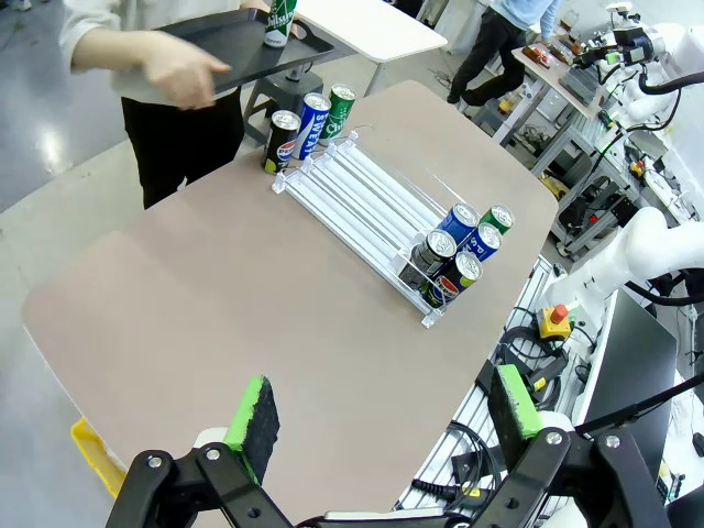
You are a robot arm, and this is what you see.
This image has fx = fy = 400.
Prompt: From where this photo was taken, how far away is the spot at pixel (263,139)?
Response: Around 193.7 cm

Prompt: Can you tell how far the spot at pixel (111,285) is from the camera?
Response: Around 51.6 cm

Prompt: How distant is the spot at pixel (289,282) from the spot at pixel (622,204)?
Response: Around 233.7 cm

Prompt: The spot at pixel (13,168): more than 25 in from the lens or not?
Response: Yes

